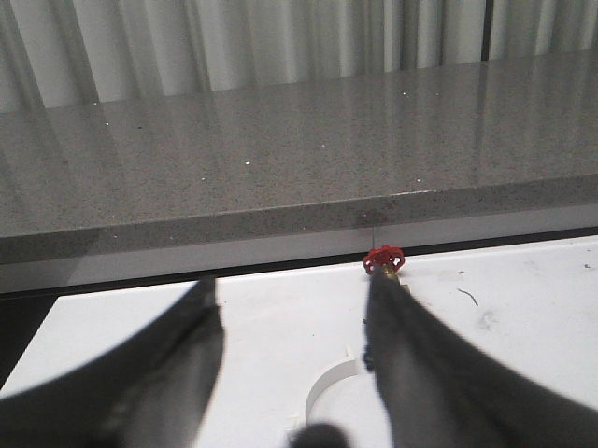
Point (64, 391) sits 68mm from the camera.
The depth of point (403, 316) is 97mm.
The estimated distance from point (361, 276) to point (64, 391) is 532mm.
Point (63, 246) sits 584mm from the camera.
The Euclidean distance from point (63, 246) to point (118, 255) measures 67mm.
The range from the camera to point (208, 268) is 616mm.
